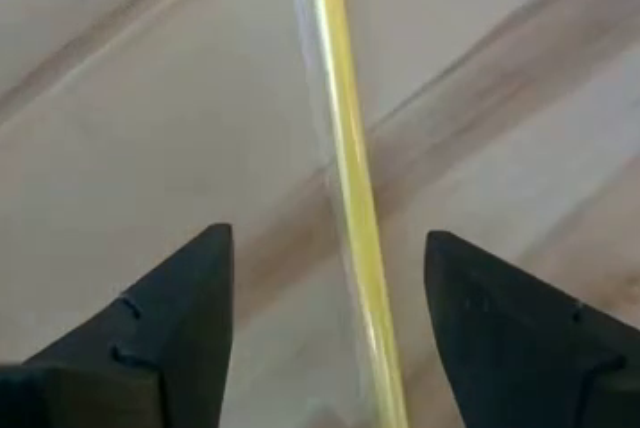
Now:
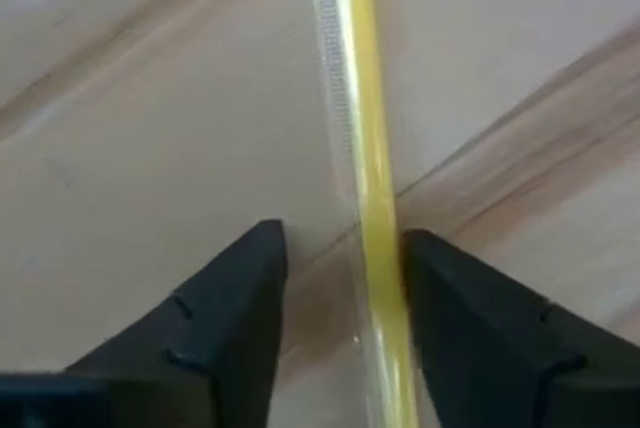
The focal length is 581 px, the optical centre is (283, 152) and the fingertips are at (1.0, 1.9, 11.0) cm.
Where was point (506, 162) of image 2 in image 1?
[455, 102]
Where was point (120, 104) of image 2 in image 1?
[130, 64]
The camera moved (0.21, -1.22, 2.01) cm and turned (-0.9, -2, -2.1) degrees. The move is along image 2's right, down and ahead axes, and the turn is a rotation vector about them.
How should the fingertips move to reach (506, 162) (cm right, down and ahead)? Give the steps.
Same point in image 1: (455, 102)
Lens distortion: small
Without the rotation = (455, 102) rotated by (0.9, 2, 2.1) degrees = (479, 99)
Disparity in y = 99 − 162 = -63 px
Pixels from centre = 99 − 152 = -53 px
Depth = (focal length × move down − pixels from centre × move ahead) / disparity = (581 × (-1.22) − (-53) × 2.01) / (-63) = (-708.82 − (-106.53)) / (-63) = -602.29 / (-63) = 9.6 cm
Right of the camera = (x − centre x) × depth / focal length = (506 − 283) × 9.6 / 581 = 3.7 cm
Down from the camera = (y − centre y) × depth / focal length = (162 − 152) × 9.6 / 581 = 0.2 cm
Offset = (right, down, depth) − fingertips = (3.7, 0.2, 9.6) − (1.0, 1.9, 11.0) = (2.7, -1.7, -1.4) cm
Is that point where the fingertips would close? no
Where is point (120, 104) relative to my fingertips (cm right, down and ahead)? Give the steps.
Same point in image 1: (130, 64)
Lens distortion: small
Without the rotation = (130, 64) rotated by (0.9, 2, 2.1) degrees = (155, 50)
Disparity in y = 50 − 104 = -54 px
Pixels from centre = 50 − 152 = -102 px
Depth = (focal length × move down − pixels from centre × move ahead) / disparity = (581 × (-1.22) − (-102) × 2.01) / (-54) = (-708.82 − (-205.02)) / (-54) = -503.8 / (-54) = 9.3 cm
Right of the camera = (x − centre x) × depth / focal length = (120 − 283) × 9.3 / 581 = -2.6 cm
Down from the camera = (y − centre y) × depth / focal length = (104 − 152) × 9.3 / 581 = -0.8 cm
Offset = (right, down, depth) − fingertips = (-2.6, -0.8, 9.3) − (1.0, 1.9, 11.0) = (-3.6, -2.7, -1.7) cm
Is that point where the fingertips would close? no
